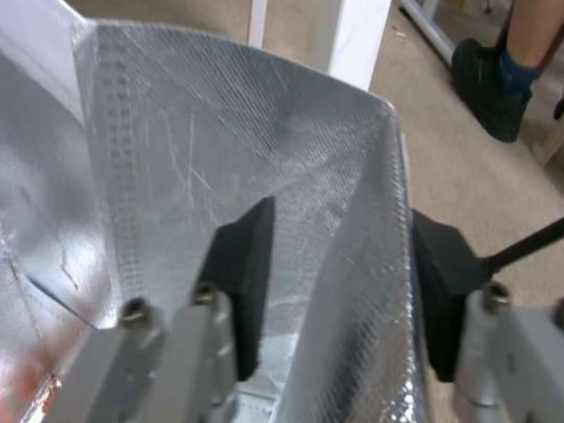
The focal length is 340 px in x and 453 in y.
Please tell me the depth of the point at <462, 209> as seen from the camera. Report lengths in inches. Digits only.
22.0
how much further is the point at <441, 71> than the point at <436, 201> from the cam
Report lengths in inches. Digits only.
16.3
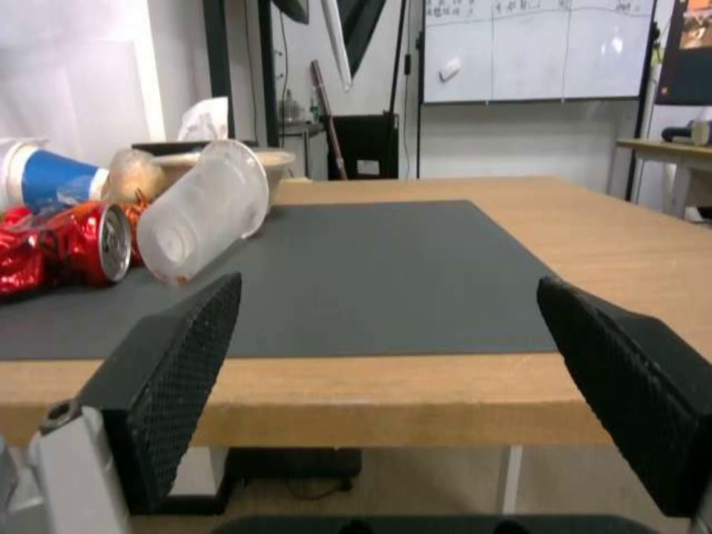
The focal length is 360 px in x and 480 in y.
Please tell me the depth of the dark grey mat at <370, 282> as seen from the camera. Report lengths in inches. Digits only.
11.4
how much further is the point at <524, 181> than the point at <561, 384> from the cam
Report lengths in inches. Digits only.
21.2
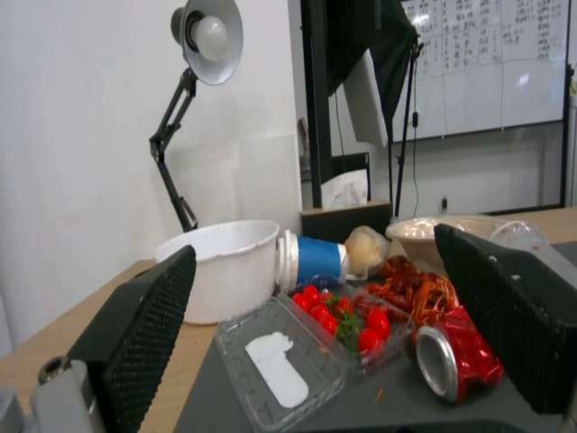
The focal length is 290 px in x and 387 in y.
Please tell me the depth of the crushed red can at <457, 362> as seen from the camera. Report lengths in inches. Digits only.
10.3
how much further is the point at <13, 129> than the point at <133, 330> from the cam
Report lengths in inches. Digits only.
28.4
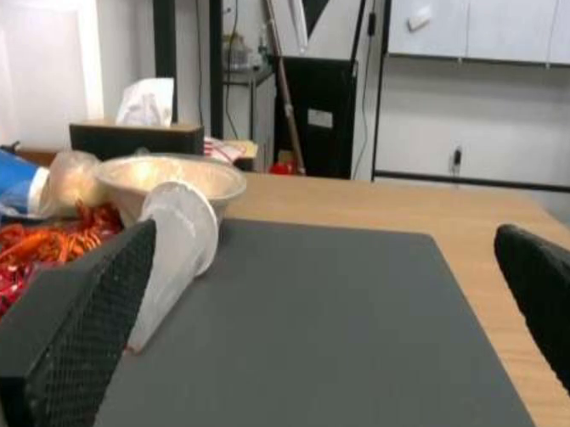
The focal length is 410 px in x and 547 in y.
Please tell me the depth of the point at <121, 388> as seen from the camera. Report lengths in inches. Digits only.
12.4
how much further is the point at <437, 91> than the point at <500, 28> from the cam
Report lengths in inches. Digits only.
18.1
